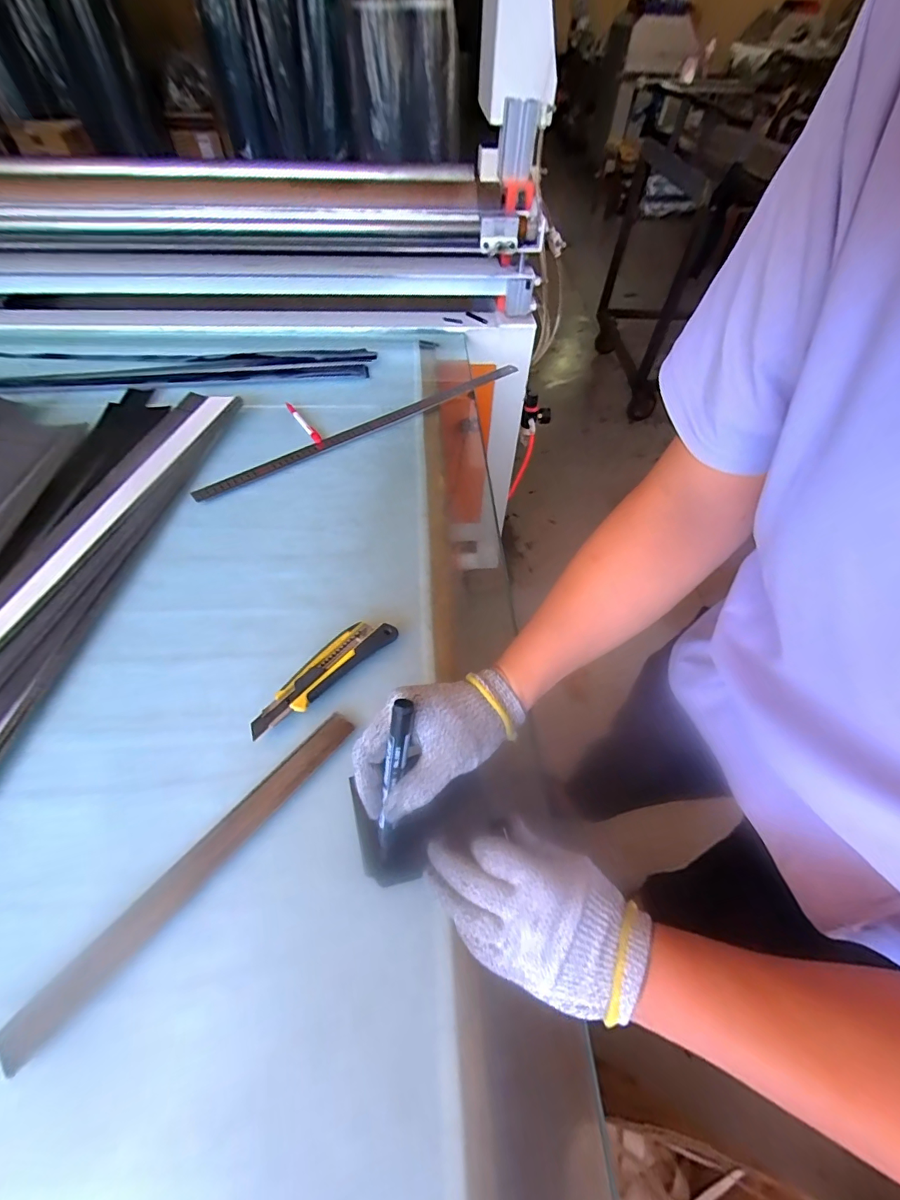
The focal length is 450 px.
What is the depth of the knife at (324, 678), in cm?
45.1
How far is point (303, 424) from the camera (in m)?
0.729
